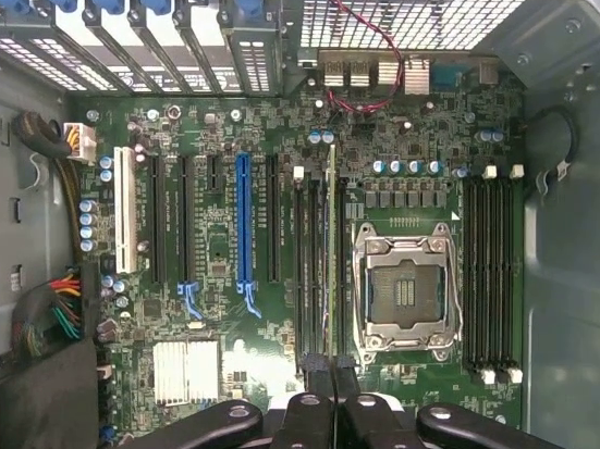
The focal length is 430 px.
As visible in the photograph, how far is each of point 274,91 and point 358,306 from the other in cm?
16.3

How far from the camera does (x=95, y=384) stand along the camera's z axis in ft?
0.915

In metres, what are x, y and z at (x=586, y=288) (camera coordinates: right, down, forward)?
(0.174, 0.039, 0.252)

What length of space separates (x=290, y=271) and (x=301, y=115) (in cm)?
11.2

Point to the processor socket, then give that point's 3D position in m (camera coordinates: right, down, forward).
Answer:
(407, 292), at (0.079, 0.050, 0.311)

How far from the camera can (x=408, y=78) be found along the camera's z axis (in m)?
0.283

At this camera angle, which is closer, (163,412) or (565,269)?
(565,269)

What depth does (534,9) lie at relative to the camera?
0.690 ft

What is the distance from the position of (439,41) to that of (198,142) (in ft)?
0.569

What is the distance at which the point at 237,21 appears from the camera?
200 millimetres

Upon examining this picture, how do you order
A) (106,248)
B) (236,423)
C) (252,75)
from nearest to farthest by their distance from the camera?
(236,423)
(252,75)
(106,248)

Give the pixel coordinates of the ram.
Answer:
(332,251)

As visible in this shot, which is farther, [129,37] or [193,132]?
[193,132]

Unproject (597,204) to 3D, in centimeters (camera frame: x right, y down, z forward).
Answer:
(17.2, -1.1, 24.1)

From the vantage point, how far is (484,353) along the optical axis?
0.311m

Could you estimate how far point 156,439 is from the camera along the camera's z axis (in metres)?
0.087

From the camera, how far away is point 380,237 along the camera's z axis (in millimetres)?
310

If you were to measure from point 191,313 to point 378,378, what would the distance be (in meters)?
0.145

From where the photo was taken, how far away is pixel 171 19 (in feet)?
0.656
